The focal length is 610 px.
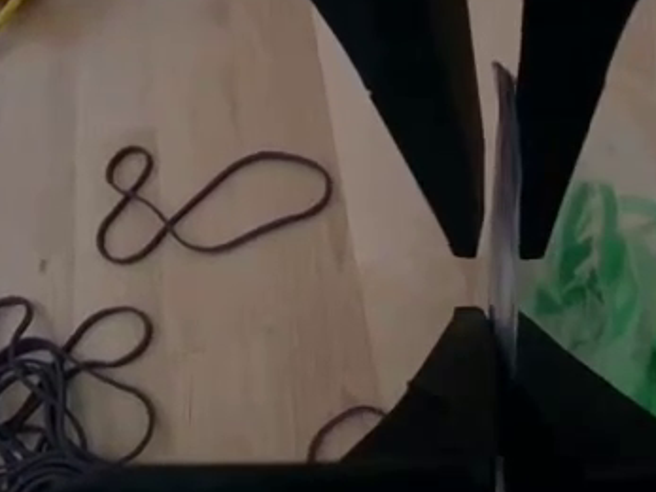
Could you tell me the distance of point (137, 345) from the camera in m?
0.279

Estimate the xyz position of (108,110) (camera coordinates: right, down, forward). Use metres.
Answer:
(-0.108, -0.068, 0.331)

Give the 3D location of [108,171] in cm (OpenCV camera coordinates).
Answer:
(-10.2, -3.6, 31.5)

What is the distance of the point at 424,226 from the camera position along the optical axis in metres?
0.254

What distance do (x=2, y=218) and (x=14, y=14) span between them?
130 millimetres

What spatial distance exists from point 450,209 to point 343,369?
16.3 centimetres

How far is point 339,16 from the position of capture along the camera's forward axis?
0.245 ft

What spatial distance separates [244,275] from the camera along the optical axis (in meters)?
0.274

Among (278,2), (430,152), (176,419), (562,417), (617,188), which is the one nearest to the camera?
(562,417)

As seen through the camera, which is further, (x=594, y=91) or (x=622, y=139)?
(x=622, y=139)

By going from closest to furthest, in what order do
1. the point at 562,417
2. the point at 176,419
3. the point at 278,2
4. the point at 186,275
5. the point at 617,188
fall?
1. the point at 562,417
2. the point at 617,188
3. the point at 176,419
4. the point at 186,275
5. the point at 278,2

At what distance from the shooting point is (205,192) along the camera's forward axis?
0.961 ft

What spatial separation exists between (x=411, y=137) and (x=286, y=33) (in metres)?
0.248

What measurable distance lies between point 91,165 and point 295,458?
6.96 inches

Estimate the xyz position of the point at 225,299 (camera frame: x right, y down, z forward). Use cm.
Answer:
(-4.2, 2.3, 27.3)

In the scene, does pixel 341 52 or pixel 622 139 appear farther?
pixel 341 52

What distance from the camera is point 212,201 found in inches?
11.50

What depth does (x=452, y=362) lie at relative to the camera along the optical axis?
80 millimetres

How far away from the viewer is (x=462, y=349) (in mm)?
85

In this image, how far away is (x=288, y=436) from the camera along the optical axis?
24.4 cm

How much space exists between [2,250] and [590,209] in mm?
270

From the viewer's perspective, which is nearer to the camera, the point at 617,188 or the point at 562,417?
the point at 562,417
